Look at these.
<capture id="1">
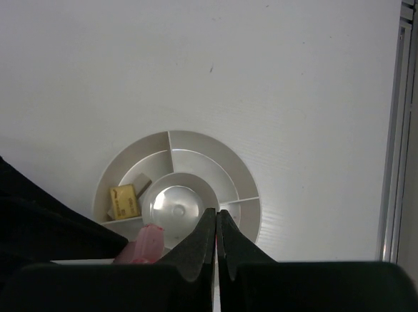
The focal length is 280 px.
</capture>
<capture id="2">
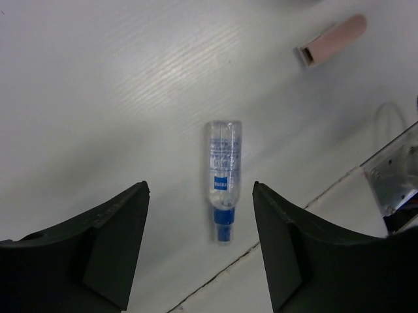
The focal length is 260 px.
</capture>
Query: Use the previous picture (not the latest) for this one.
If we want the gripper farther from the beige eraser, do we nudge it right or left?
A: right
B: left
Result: A
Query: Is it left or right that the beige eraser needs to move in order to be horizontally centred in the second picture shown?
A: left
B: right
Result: A
